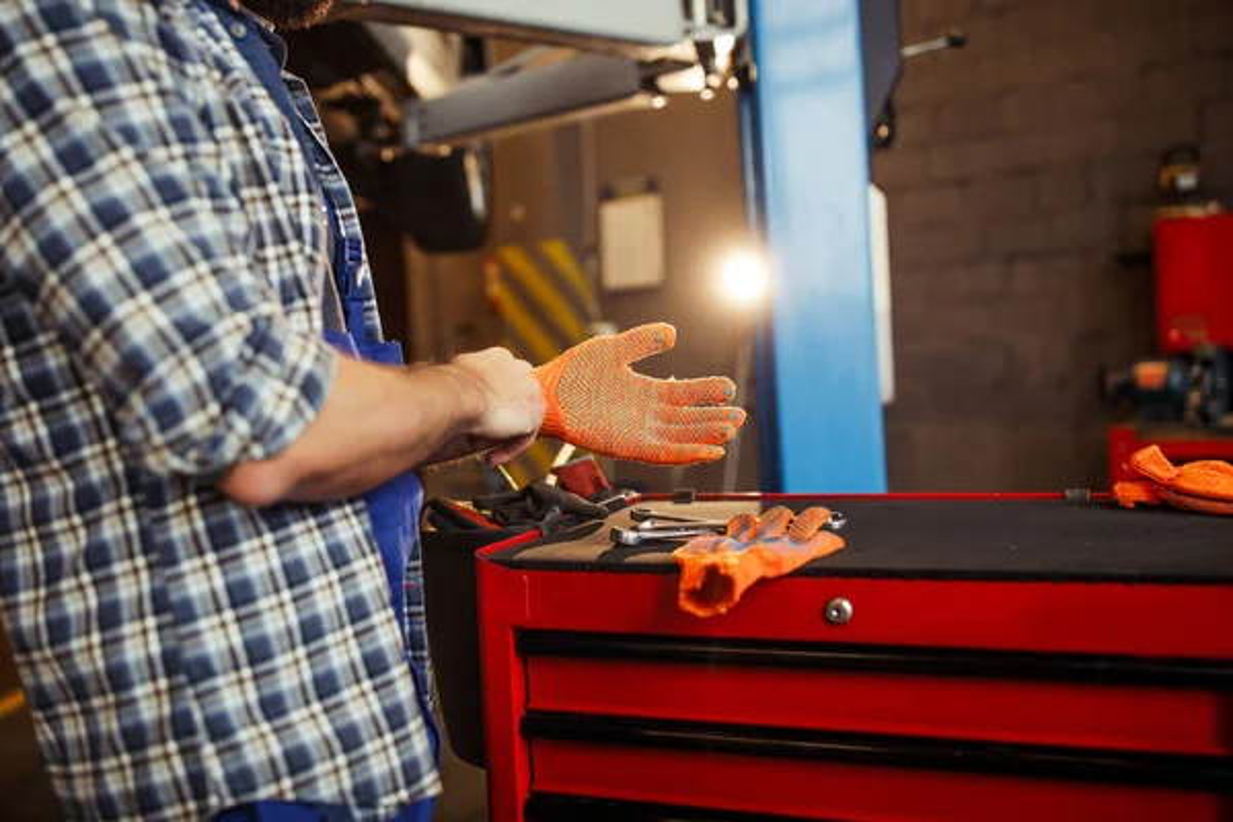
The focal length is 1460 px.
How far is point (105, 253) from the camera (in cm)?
85.0
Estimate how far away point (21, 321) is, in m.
0.903
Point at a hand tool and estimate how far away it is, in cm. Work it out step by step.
Pixel: (697, 522)
Edge pixels: (629, 516), (845, 522)
Apparent size = sqrt((845 - 629)^2 + (522 - 516)^2) = 216 px
Actual size ≈ 19.0 cm
Distance = focal length * actual size / apparent size = 1460 * 19.0 / 216 = 128.4 cm
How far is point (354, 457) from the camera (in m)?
0.903
